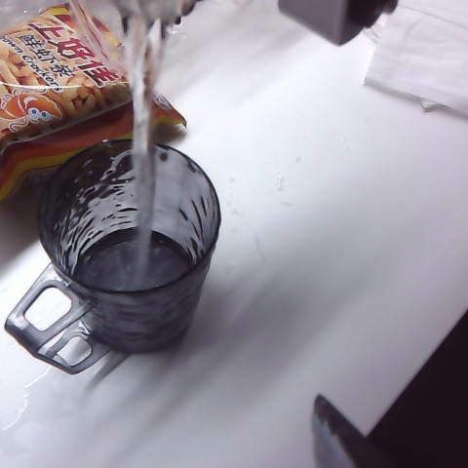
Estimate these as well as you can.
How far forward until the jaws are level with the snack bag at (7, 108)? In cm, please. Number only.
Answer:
18.6
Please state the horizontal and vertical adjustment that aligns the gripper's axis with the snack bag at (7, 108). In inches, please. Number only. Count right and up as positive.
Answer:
(-3.5, 0.8)
